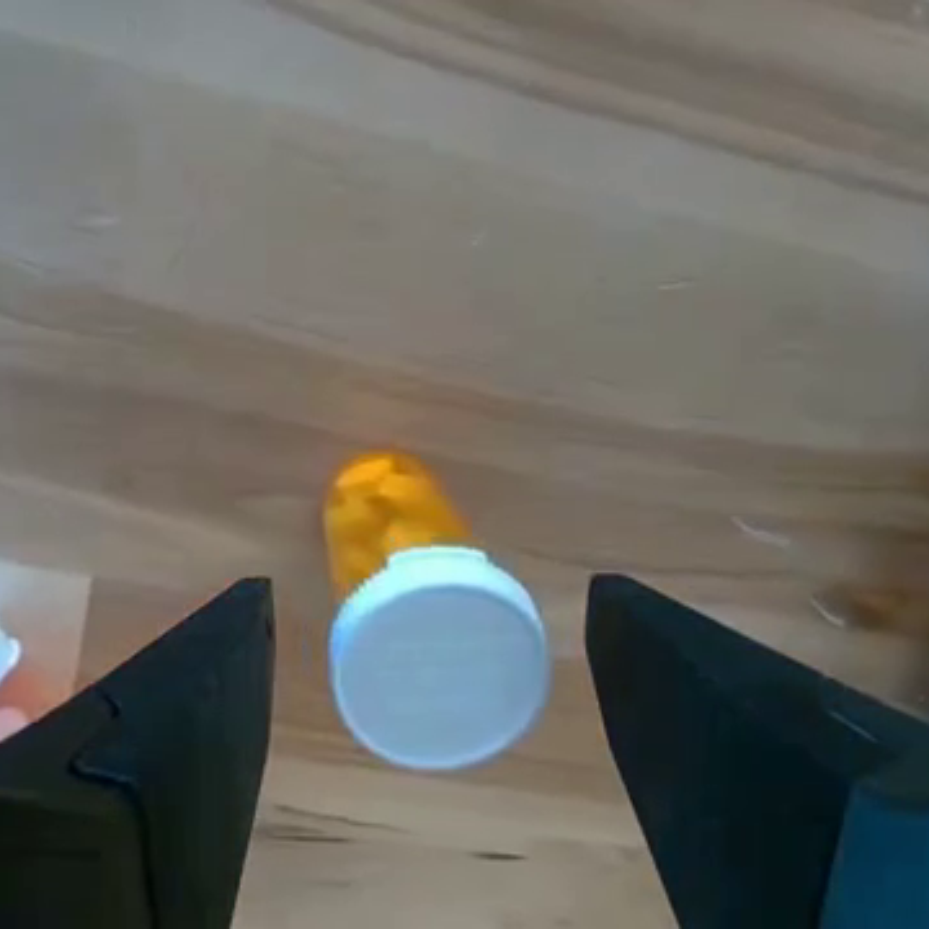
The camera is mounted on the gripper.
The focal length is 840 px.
distance from camera to the white cap at (427, 649) (metres)? Round it.
~0.10 meters
